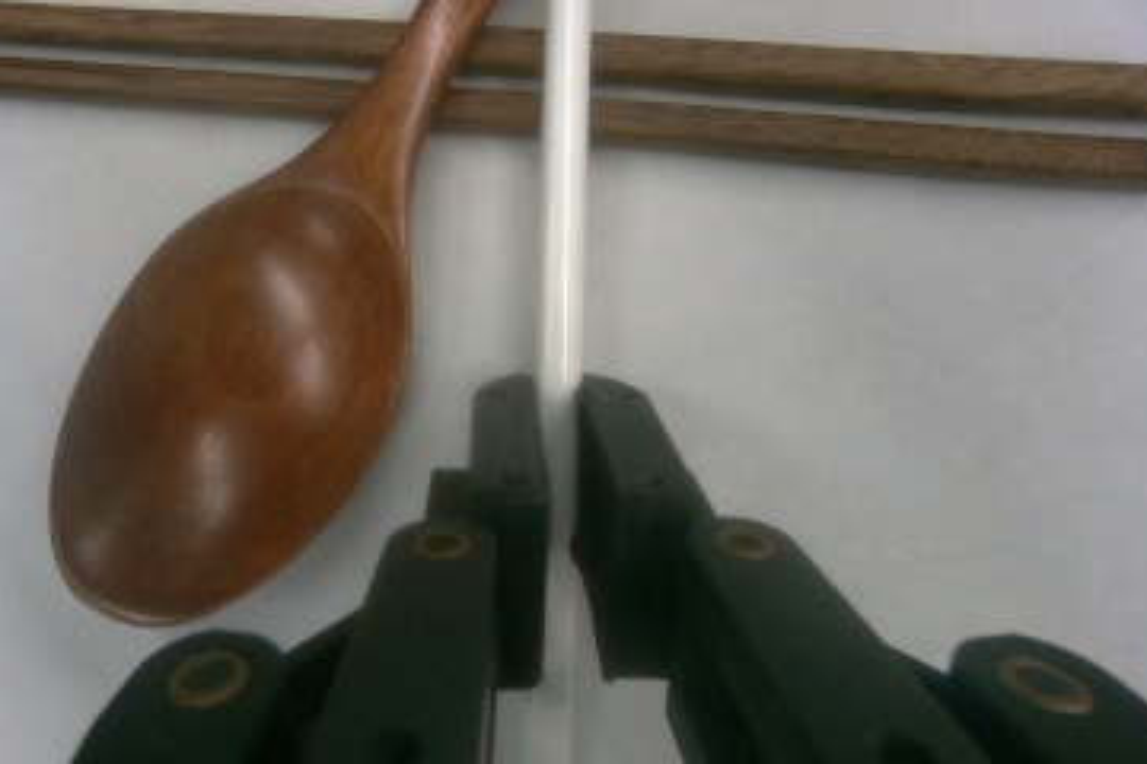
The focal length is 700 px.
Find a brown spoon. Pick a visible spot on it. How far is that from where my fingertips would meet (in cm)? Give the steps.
Where the fingertips would meet: pixel (547, 422), depth ≈ 11.2 cm
Brown spoon: pixel (237, 389), depth ≈ 9.2 cm
Forward = object depth − fingertip depth = 9.2 − 11.2 = -2.0 cm
Right of the fingertips ≈ -4.3 cm
Down from the fingertips ≈ -0.6 cm
Total distance = √(forward² + right² + down²) = √((-2.0)² + (-4.3)² + (-0.6)²) = 4.8 cm
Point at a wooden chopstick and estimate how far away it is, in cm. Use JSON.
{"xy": [890, 77], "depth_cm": 10.3}
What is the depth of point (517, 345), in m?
0.11
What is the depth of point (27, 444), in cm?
11.1
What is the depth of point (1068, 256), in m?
0.11
